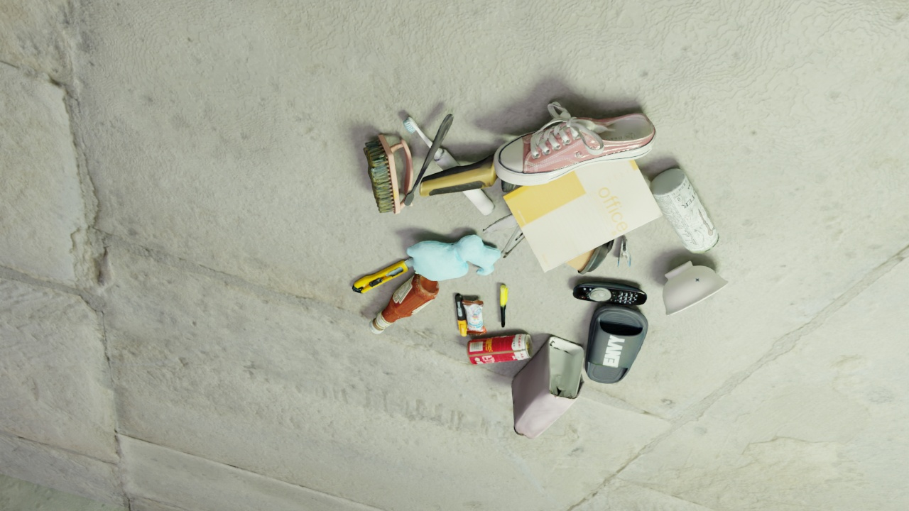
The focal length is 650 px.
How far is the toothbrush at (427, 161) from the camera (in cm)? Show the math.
Edge pixels: (451, 114), (405, 205)
Actual span parallel to the image plane: about 16.4 cm
Span in pixels = sqrt((451 - 405)^2 + (205 - 114)^2) = 102 px
Distance from the camera = focal length * actual span / span in pixels = 650 * 16.4 / 102 = 104.5 cm
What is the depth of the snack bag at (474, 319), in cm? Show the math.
Edge pixels: (472, 300), (476, 334)
Actual span parallel to the image plane: about 7.1 cm
Span in pixels = sqrt((476 - 472)^2 + (334 - 300)^2) = 34 px
Distance from the camera = focal length * actual span / span in pixels = 650 * 7.1 / 34 = 135.7 cm
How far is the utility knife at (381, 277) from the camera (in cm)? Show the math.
Edge pixels: (352, 290), (412, 260)
Actual span parallel to the image plane: about 13.2 cm
Span in pixels = sqrt((412 - 352)^2 + (290 - 260)^2) = 67 px
Distance from the camera = focal length * actual span / span in pixels = 650 * 13.2 / 67 = 128.1 cm
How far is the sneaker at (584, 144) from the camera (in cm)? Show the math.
Edge pixels: (493, 161), (649, 119)
Actual span parallel to the image plane: about 23.6 cm
Span in pixels = sqrt((649 - 493)^2 + (161 - 119)^2) = 162 px
Distance from the camera = focal length * actual span / span in pixels = 650 * 23.6 / 162 = 94.7 cm
